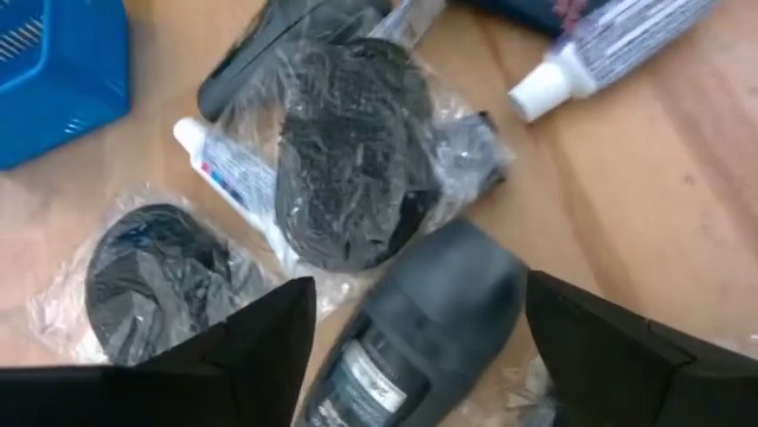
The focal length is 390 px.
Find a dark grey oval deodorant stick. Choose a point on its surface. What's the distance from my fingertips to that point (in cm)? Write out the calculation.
Where the fingertips would meet: pixel (417, 285), depth ≈ 11.0 cm
Dark grey oval deodorant stick: pixel (424, 336), depth ≈ 12.6 cm
Ahead = object depth - fingertip depth = 12.6 - 11.0 = 1.6 cm
Right of the fingertips ≈ 0.4 cm
Down from the fingertips ≈ 2.0 cm
Total distance = √(ahead² + right² + down²) = √(1.6² + 0.4² + 2.0²) = 2.6 cm
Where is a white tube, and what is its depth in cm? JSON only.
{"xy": [628, 30], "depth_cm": 14.3}
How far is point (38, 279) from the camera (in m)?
0.235
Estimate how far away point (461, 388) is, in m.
0.128
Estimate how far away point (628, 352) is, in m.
0.067
